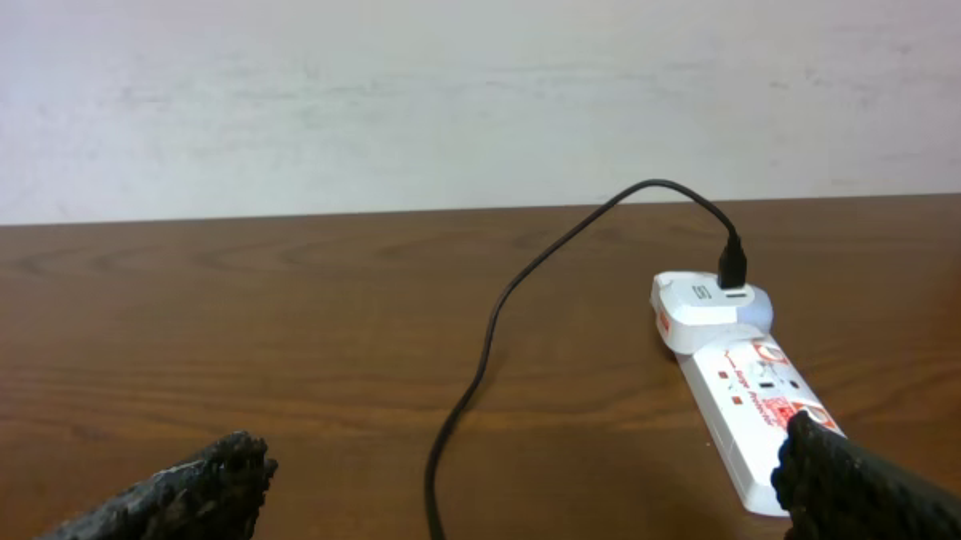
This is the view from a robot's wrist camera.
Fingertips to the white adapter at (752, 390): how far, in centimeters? 25.6 centimeters
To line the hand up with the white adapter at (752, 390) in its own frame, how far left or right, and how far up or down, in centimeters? right: 14.3 centimeters, then down: 11.2 centimeters
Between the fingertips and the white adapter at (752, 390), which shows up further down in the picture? the fingertips
